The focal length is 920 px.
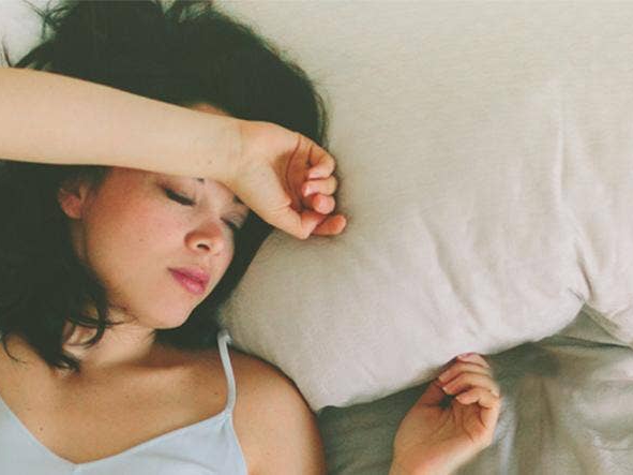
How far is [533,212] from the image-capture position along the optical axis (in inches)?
31.3

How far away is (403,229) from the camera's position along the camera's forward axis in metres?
0.84

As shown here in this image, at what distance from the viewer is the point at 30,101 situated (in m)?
0.83

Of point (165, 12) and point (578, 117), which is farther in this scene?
point (165, 12)

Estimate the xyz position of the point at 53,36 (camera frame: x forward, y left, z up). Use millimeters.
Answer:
(992, 276, 211)

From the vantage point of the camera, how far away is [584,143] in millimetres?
775

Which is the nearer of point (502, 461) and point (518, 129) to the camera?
point (518, 129)

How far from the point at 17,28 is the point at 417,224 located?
0.49 metres

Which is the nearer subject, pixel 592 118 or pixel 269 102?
pixel 592 118

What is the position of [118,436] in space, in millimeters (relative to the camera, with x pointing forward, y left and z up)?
(955, 201, -203)

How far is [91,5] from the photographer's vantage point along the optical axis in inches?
38.7

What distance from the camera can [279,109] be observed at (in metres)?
0.93

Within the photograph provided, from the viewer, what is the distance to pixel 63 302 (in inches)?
39.5

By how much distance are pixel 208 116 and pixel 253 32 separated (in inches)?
4.5

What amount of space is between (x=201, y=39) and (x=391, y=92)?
23 centimetres

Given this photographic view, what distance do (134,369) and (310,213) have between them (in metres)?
0.29

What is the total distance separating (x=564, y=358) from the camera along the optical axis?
101cm

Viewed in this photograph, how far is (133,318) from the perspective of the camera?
39.0 inches

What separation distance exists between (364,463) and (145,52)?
51 centimetres

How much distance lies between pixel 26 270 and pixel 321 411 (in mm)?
368

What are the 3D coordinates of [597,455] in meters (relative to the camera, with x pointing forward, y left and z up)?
(0.94, -0.29, -0.23)
